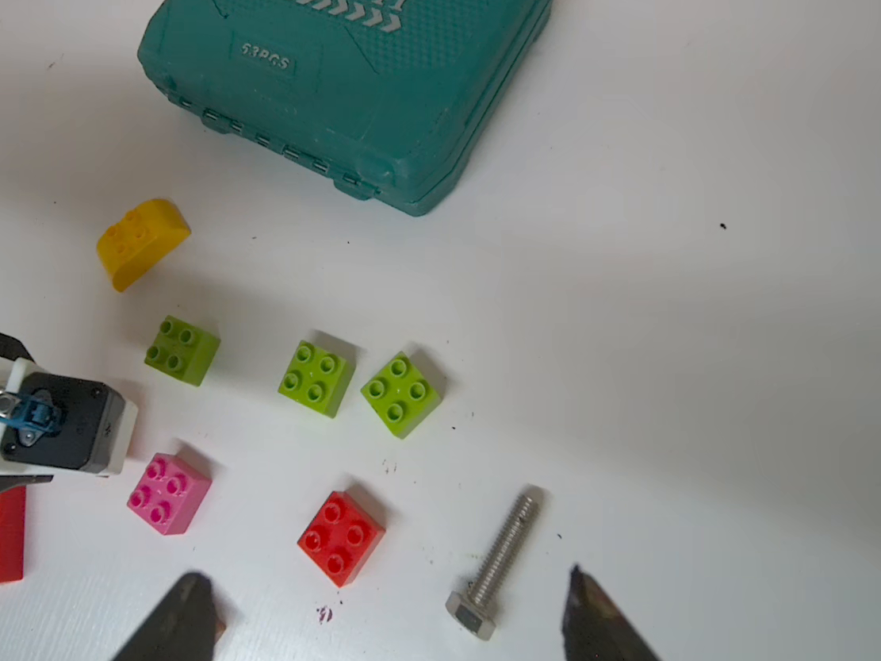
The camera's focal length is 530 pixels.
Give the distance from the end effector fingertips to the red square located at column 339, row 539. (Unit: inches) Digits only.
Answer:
7.6
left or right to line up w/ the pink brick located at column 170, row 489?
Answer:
left
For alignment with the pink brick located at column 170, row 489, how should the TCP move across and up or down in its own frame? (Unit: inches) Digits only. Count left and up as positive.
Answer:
[4.9, -5.2]
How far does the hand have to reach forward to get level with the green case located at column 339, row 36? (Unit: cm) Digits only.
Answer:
30.8
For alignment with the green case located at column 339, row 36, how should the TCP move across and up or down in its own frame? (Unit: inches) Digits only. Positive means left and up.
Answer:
[1.3, 3.2]
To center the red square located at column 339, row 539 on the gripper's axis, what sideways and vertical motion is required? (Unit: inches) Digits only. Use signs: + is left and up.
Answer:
[1.0, -5.4]
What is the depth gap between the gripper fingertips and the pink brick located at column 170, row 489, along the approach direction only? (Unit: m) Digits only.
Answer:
0.164
